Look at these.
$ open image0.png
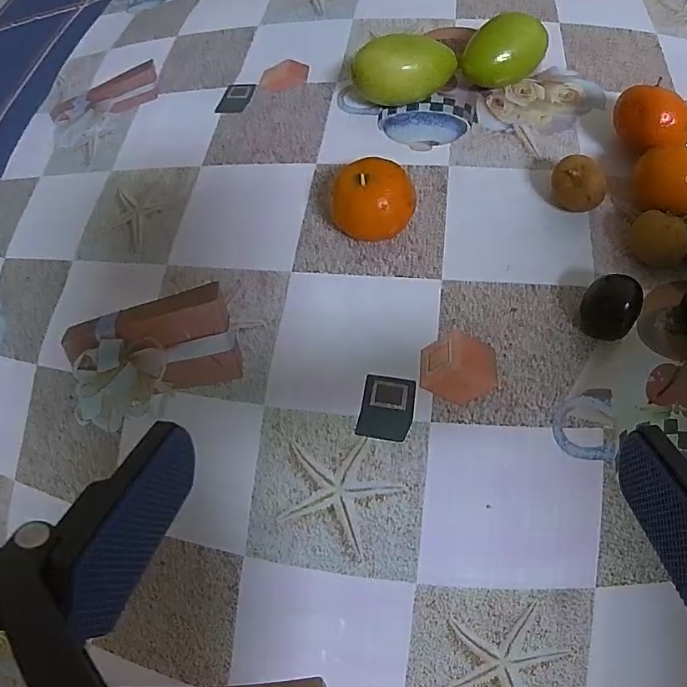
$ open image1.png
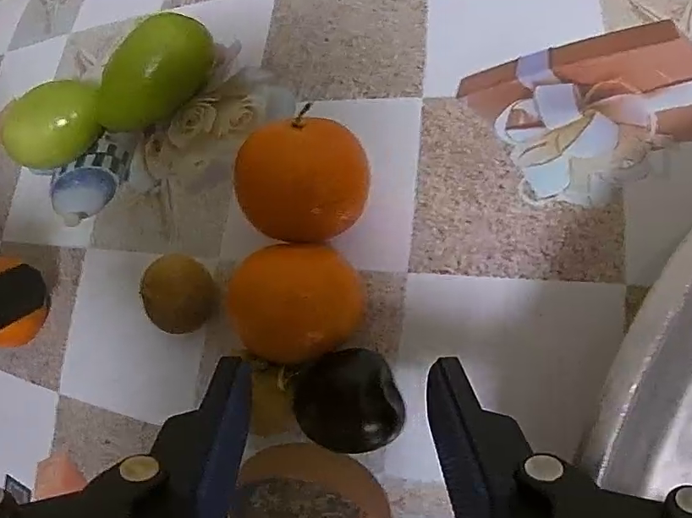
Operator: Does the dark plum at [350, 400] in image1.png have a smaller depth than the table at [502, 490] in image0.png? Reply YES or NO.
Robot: YES.
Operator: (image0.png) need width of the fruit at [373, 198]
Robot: Around 36 mm.
